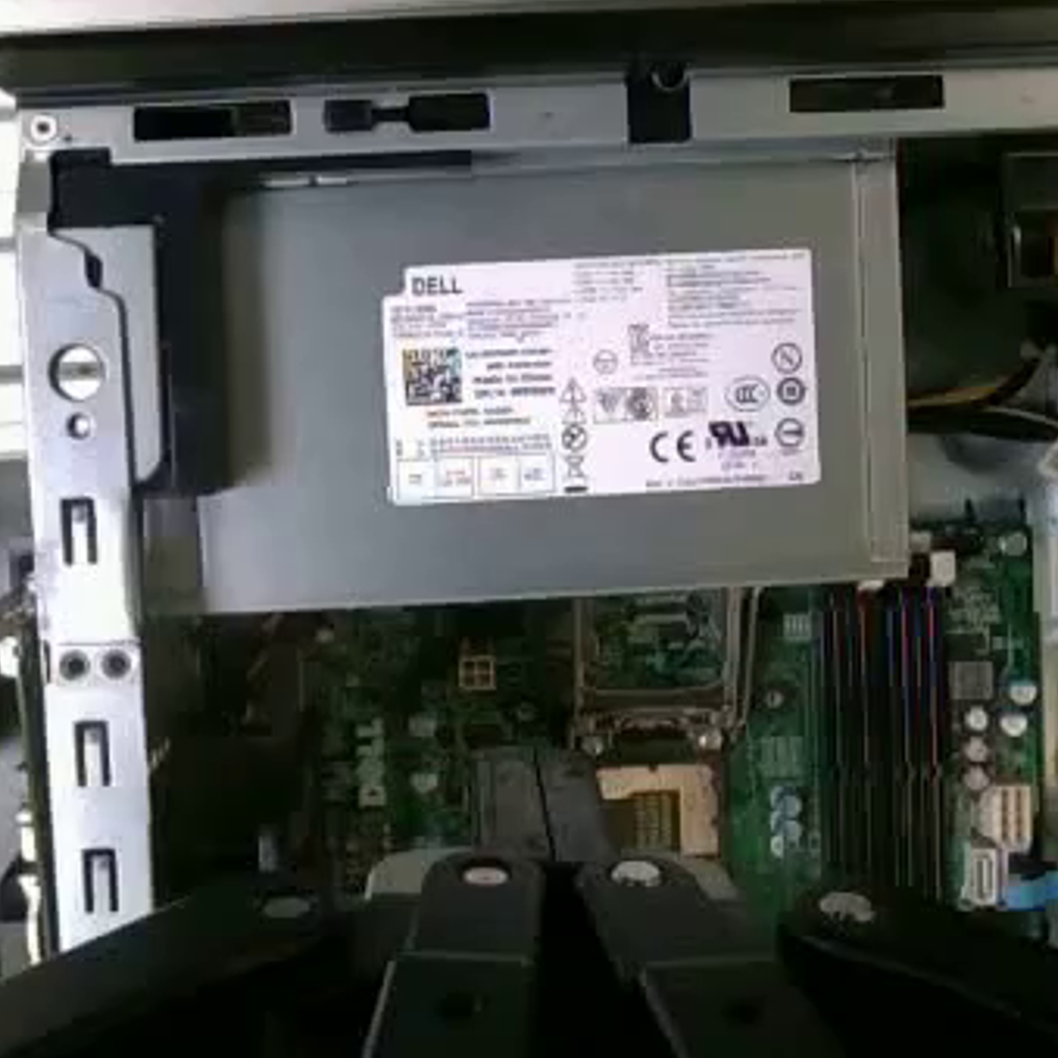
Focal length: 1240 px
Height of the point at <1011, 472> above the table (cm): 0.0
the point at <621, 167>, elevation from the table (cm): 15.4
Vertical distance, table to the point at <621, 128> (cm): 16.4
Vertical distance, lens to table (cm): 37.5
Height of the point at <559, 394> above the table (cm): 15.3
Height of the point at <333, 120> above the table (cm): 16.6
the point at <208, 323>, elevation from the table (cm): 15.9
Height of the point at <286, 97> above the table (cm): 16.5
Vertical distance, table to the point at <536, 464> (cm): 15.3
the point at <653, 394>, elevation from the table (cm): 15.3
